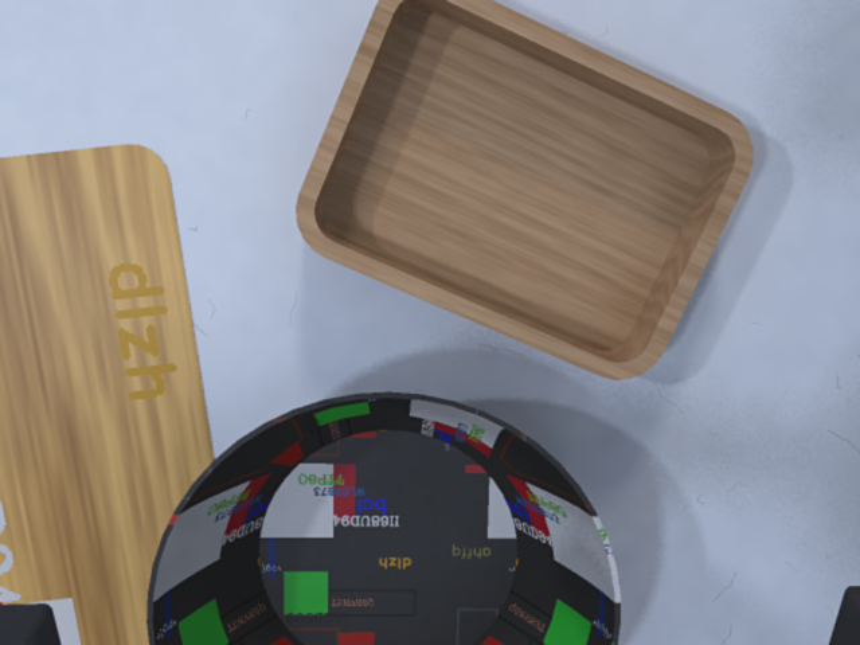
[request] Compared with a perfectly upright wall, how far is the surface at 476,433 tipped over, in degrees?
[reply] Approximately 28°.
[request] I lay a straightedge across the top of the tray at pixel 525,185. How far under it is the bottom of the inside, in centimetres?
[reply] Approximately 1.8 cm.
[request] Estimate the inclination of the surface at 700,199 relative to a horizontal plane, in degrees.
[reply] Approximately 89°.
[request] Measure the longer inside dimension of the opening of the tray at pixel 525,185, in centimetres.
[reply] Approximately 9.8 cm.
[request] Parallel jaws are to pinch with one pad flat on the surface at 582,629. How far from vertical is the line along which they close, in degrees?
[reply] Approximately 65°.
